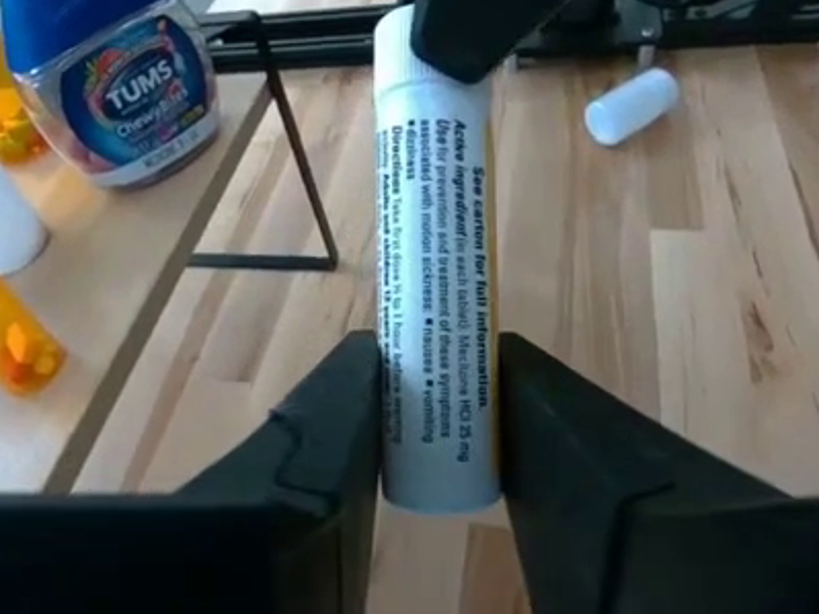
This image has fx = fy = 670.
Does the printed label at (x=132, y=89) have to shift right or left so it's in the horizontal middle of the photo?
Right

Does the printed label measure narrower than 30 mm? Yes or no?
No

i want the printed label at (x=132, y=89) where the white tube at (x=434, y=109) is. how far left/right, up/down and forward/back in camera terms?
108 mm to the right; 42 mm down; 160 mm back

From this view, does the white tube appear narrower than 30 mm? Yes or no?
Yes

